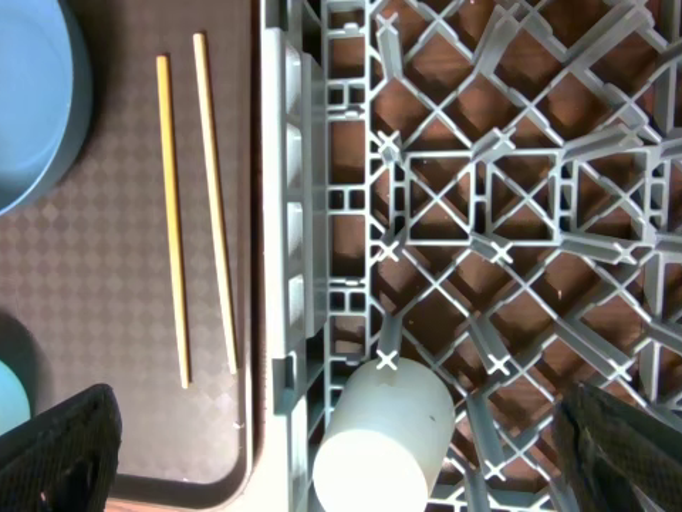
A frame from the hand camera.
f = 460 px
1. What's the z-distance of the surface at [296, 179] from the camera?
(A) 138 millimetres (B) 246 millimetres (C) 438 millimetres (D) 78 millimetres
B
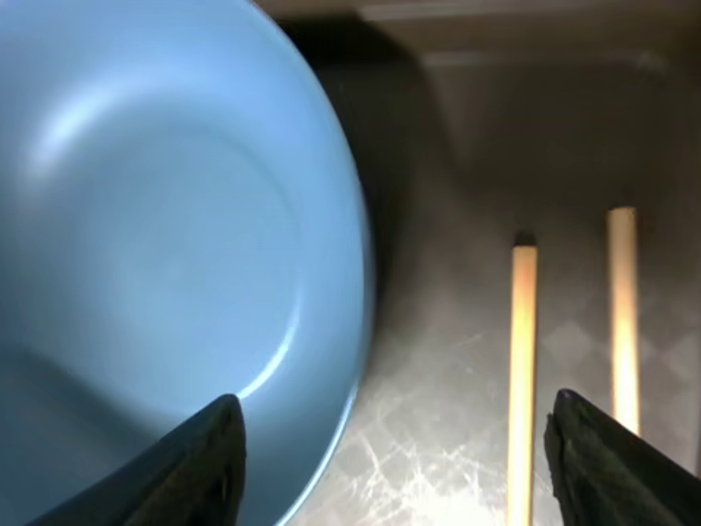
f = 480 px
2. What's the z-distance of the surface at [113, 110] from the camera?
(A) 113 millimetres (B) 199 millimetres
B
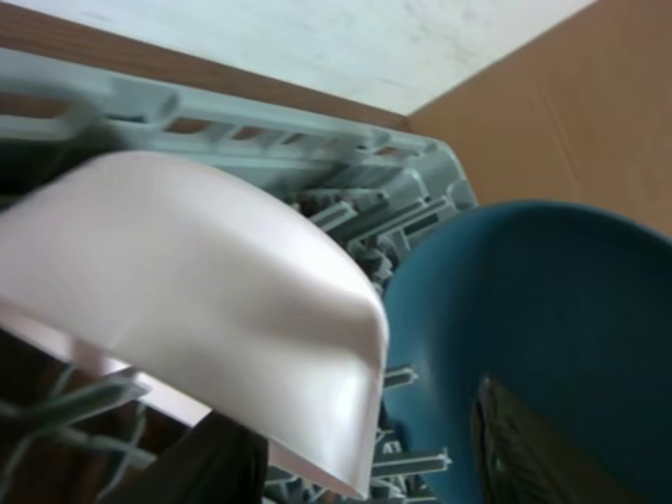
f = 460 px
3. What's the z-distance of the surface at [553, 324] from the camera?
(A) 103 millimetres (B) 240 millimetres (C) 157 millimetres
B
